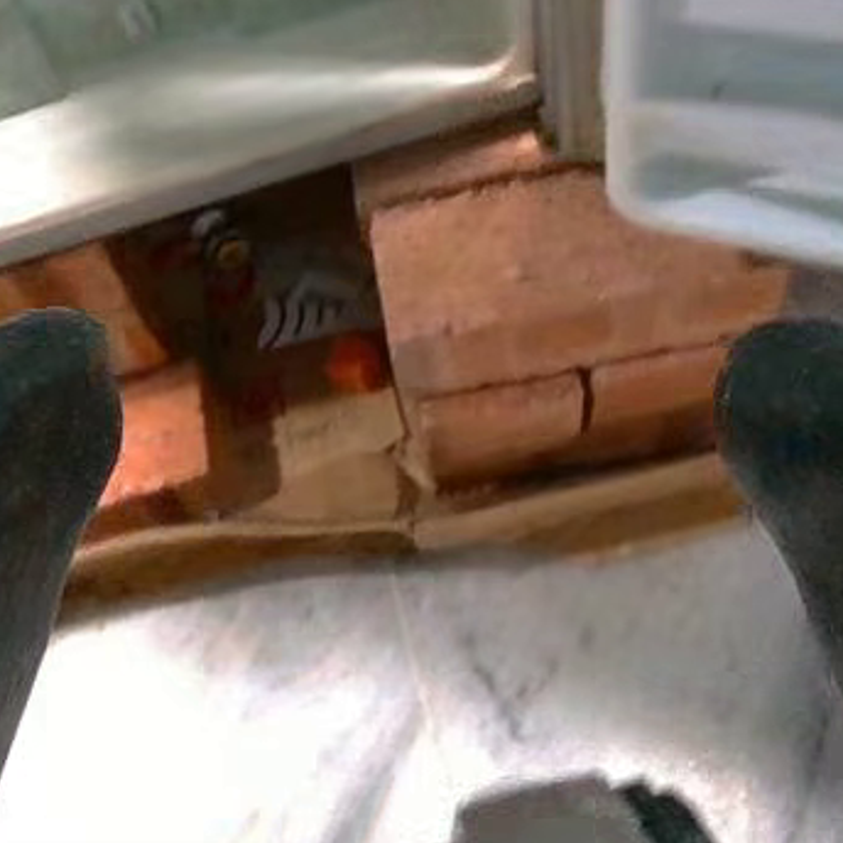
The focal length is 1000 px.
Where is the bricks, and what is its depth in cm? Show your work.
Position in the image: (557, 312)
Edge pixels: (561, 172), (598, 363)
Size in pixels = sqrt((598 - 561)^2 + (363 - 172)^2) = 195 px
Actual size: about 10.7 cm
Depth = focal length * actual size / size in pixels = 1000 * 10.7 / 195 = 54.9 cm
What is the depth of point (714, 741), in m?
0.57
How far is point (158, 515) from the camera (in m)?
0.66
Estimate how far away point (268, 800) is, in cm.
58.9
